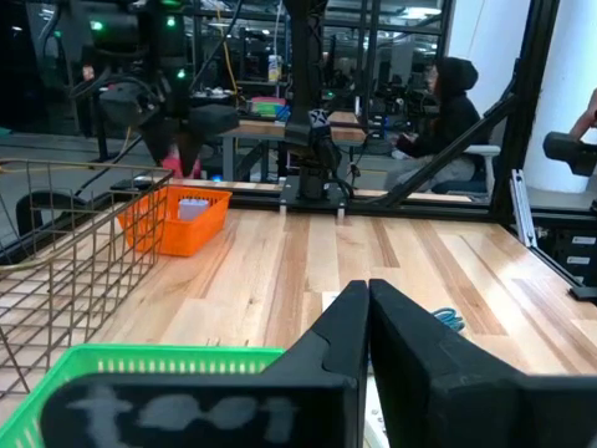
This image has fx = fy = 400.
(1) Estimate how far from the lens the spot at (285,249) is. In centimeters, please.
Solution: 60.5 centimeters
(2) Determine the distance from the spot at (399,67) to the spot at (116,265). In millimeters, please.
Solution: 3977 millimeters
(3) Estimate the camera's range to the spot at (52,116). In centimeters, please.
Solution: 433.7 centimeters
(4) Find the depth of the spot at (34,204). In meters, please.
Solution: 0.643 meters
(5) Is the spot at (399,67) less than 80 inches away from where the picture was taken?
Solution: No
